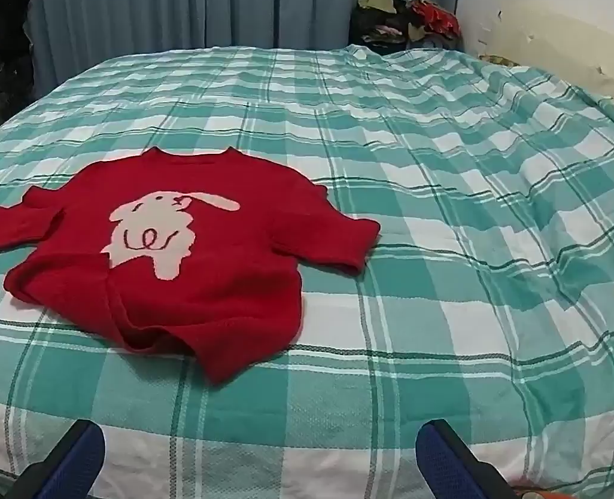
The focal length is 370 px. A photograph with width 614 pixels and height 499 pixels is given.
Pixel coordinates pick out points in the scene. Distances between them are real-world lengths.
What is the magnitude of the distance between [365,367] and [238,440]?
13.8cm

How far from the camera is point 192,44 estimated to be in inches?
86.97

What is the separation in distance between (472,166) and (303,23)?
193.6 cm

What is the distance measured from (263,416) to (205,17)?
2.58 m

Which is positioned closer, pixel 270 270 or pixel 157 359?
pixel 157 359

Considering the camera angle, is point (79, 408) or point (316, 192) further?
point (316, 192)

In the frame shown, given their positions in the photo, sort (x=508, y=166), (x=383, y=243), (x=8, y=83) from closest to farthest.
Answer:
(x=383, y=243) → (x=508, y=166) → (x=8, y=83)

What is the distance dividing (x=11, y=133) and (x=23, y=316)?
821mm

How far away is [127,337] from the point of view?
0.28 m

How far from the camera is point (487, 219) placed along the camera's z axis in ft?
1.89

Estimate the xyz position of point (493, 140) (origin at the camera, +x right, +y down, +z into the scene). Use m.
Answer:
(0.463, -0.284, 0.807)

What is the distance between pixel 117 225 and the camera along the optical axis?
45.8 centimetres

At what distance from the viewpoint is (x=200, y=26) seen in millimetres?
2107

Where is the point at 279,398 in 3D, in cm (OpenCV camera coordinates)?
(-2.2, 12.7, 29.7)

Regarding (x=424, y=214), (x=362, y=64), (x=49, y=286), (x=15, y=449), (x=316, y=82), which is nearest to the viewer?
(x=15, y=449)

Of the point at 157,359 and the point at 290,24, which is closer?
the point at 157,359

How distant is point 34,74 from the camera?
200.5 centimetres

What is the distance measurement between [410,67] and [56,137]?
138.1 centimetres

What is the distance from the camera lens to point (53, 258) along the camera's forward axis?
0.35 m

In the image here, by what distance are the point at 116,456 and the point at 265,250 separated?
290 millimetres

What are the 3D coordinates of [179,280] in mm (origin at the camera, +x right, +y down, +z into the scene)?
(-137, 31, 379)

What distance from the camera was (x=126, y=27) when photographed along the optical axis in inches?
80.28

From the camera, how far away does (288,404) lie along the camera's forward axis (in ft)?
0.97
